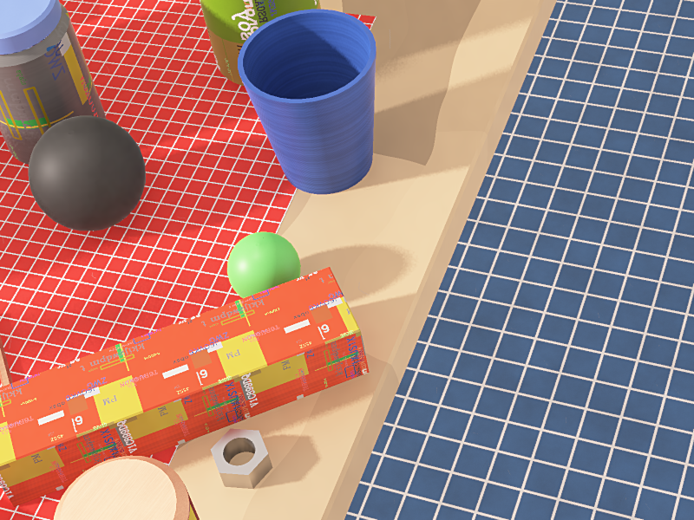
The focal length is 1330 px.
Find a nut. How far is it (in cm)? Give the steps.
Location: (236, 446)
Edge pixels: (230, 428), (253, 488)
Size in the image = sqrt((253 - 230)**2 + (488 - 428)**2) = 64 px
Physical size ~ 3.2 cm
Depth = focal length * physical size / size in the image = 1330 * 3.2 / 64 = 66.5 cm
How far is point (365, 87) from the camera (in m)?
0.726
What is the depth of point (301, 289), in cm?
68.9
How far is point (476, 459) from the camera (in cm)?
151.2
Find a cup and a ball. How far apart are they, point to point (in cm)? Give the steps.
Cup: at (312, 67), depth ~ 78.2 cm
Ball: at (87, 173), depth ~ 73.8 cm
Offset across the image ~ 14.0 cm
Depth offset = 78.2 - 73.8 = 4.4 cm
Distance = sqrt(offset across the image**2 + depth offset**2) = sqrt(14.0**2 + 4.4**2) = 14.7 cm
